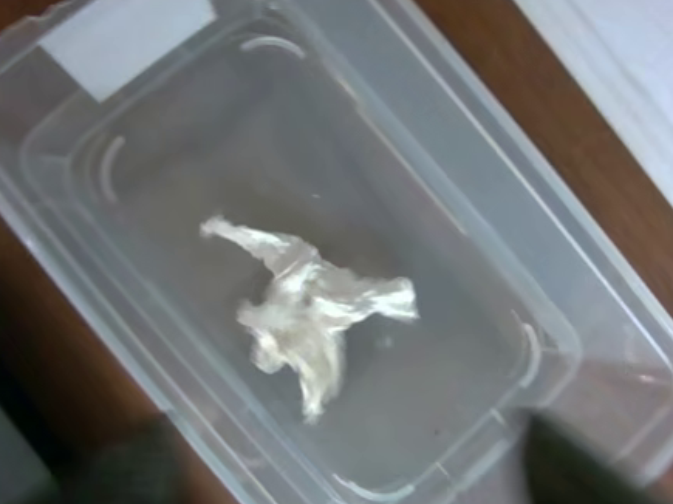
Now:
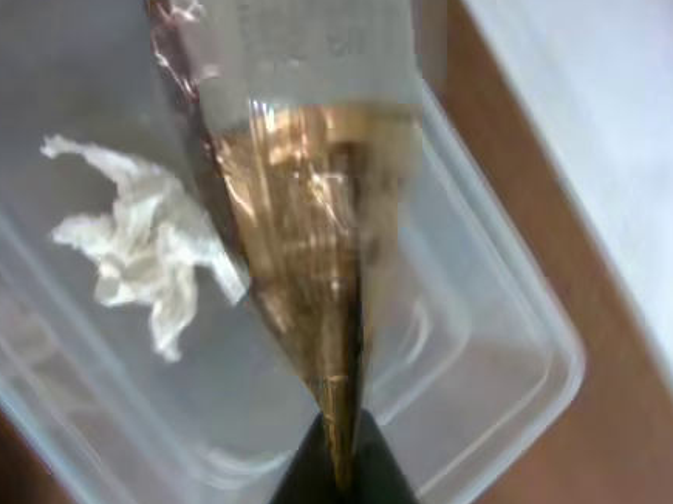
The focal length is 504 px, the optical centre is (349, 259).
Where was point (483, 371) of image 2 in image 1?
[599, 391]
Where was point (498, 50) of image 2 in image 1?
[580, 77]
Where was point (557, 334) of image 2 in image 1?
[671, 348]
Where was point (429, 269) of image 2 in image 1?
[535, 296]
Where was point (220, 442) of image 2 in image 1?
[357, 474]
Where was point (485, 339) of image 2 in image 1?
[597, 359]
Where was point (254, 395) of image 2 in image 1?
[383, 428]
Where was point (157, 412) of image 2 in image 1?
[299, 449]
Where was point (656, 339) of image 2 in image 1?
out of view
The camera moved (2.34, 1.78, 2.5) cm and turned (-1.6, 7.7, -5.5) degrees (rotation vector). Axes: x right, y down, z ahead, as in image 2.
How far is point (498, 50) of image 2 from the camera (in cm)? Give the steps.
Match in image 1: (580, 77)
Lens distortion: small
With the camera's turn undone = (580, 77) rotated by (1.6, -7.7, 5.5) degrees = (520, 90)
Parallax in y = 90 − 50 = 40 px
Pixels from centre = 90 − 259 = -169 px
Depth = (focal length × move down − pixels from centre × move ahead) / parallax = (504 × 1.78 − (-169) × 2.5) / 40 = (897.12 − (-422.5)) / 40 = 1319.62 / 40 = 33.0 cm
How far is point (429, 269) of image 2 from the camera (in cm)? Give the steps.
Match in image 1: (535, 296)
Lens distortion: small
With the camera's turn undone = (535, 296) rotated by (1.6, -7.7, 5.5) degrees = (458, 294)
Parallax in x = 458 − 429 = 29 px
Pixels from centre = 458 − 349 = 109 px
Depth = (focal length × move right − pixels from centre × move ahead) / parallax = (504 × 2.34 − 109 × 2.5) / 29 = (1179.36 − 272.5) / 29 = 906.86 / 29 = 31.3 cm
